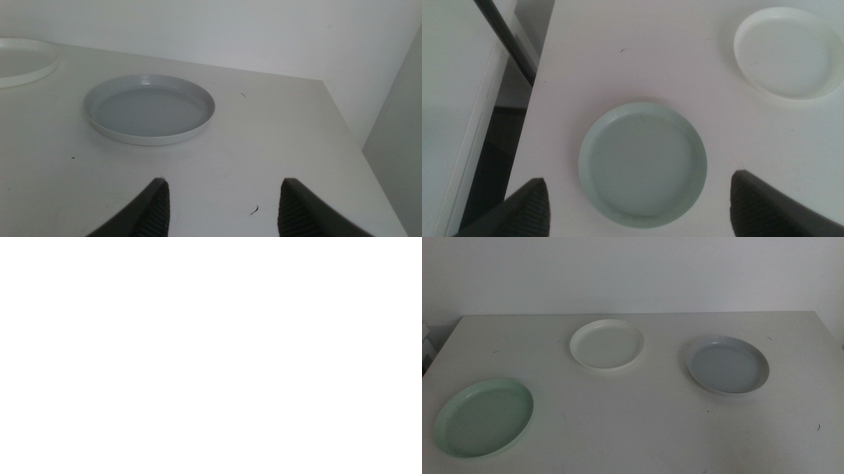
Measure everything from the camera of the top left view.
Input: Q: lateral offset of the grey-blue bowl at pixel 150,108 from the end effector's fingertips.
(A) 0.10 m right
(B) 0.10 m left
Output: (B) 0.10 m left
